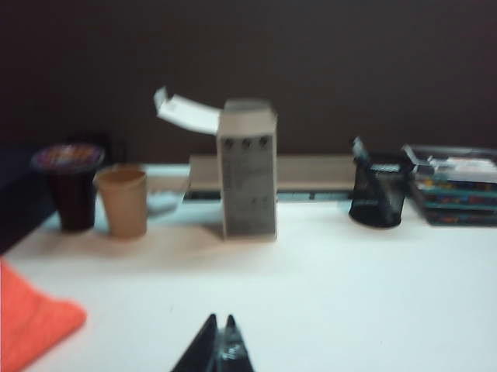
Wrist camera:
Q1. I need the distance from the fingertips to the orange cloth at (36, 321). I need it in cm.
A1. Roughly 35.1 cm.

